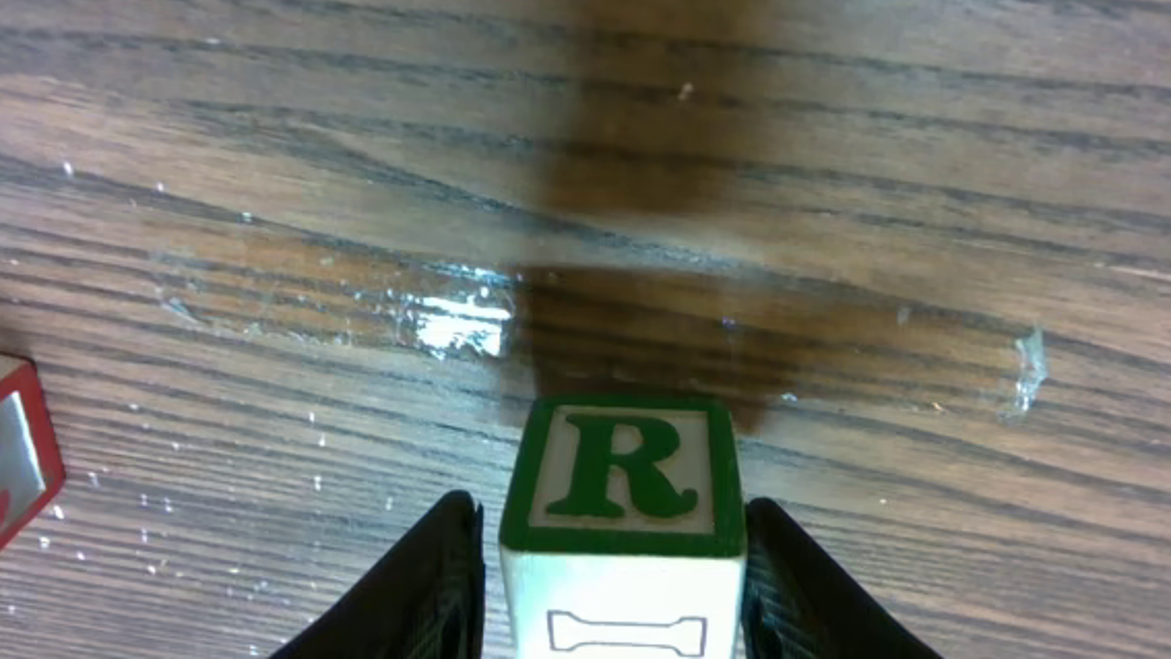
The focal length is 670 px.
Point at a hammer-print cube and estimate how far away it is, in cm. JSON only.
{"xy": [620, 534], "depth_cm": 8.0}
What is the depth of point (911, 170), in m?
0.084
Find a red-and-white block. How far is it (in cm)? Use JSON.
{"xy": [19, 474], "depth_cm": 10.9}
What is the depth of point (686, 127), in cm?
8.3
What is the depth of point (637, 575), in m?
0.079
